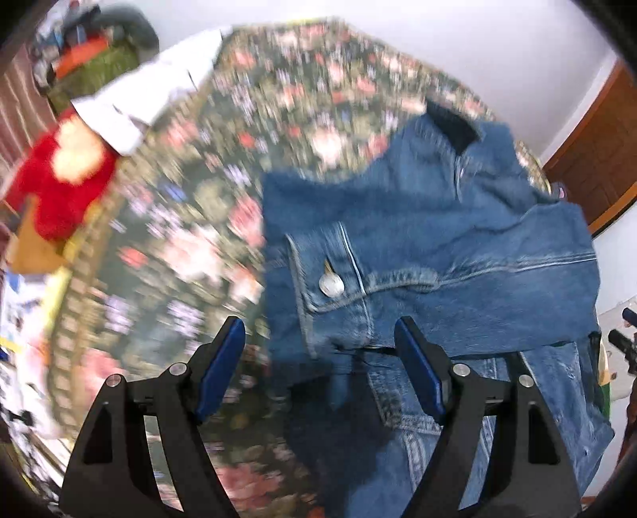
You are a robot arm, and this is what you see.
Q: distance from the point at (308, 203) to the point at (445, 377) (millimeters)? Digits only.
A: 167
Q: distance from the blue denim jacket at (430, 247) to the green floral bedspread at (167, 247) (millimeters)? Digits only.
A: 227
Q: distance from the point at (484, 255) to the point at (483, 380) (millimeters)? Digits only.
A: 155
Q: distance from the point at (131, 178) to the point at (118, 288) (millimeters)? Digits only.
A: 126
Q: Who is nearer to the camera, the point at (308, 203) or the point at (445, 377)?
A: point at (445, 377)
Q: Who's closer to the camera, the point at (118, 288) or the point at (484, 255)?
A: point at (118, 288)
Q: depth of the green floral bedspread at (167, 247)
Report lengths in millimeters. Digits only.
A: 187
